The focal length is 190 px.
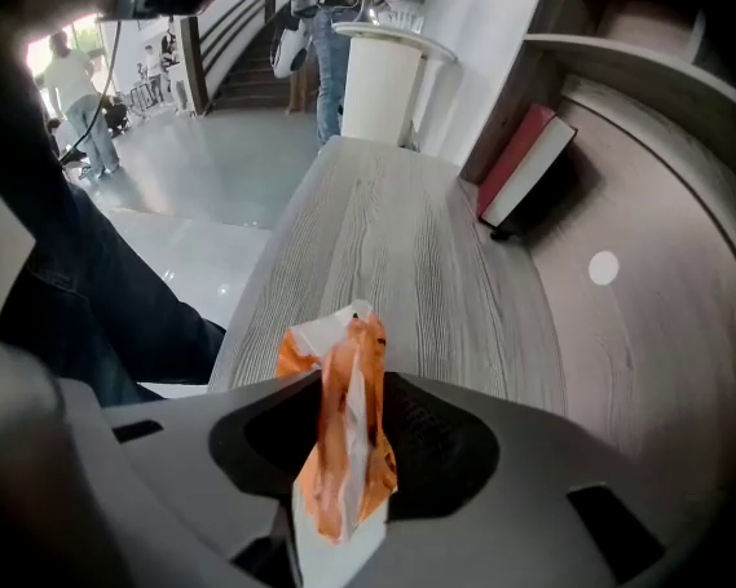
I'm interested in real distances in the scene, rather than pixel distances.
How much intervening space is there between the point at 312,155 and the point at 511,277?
1712mm

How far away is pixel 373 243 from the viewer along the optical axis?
25.8 centimetres

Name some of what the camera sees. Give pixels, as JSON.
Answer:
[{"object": "pack", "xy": [344, 454]}]

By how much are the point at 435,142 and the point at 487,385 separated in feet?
4.177

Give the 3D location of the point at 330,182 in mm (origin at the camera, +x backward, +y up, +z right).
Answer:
(-304, 193, -64)

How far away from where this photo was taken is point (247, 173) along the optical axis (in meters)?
1.183

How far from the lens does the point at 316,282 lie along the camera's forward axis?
21.7cm

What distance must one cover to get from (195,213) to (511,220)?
163.6 cm

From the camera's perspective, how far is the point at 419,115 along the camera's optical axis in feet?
4.546

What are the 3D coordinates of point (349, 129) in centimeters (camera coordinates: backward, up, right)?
(-76.0, 79.2, -8.0)

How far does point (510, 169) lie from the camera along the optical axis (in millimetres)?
247

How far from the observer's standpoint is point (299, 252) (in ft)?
0.756

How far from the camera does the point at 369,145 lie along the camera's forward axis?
400 millimetres

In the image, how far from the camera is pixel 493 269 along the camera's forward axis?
0.282m

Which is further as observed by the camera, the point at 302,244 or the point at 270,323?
the point at 302,244

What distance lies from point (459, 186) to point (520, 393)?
409 mm

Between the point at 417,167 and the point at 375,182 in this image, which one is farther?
the point at 417,167
